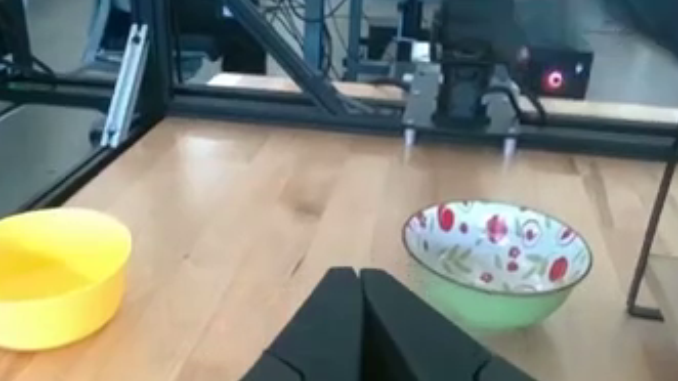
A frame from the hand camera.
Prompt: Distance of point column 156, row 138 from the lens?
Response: 73.6 cm

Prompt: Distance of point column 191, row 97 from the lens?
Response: 80.5 cm

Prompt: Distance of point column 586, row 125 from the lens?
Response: 75.3 cm

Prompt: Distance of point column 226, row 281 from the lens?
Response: 48.3 cm

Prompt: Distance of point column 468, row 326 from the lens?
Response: 44.0 cm

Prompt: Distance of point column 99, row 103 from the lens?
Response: 81.1 cm

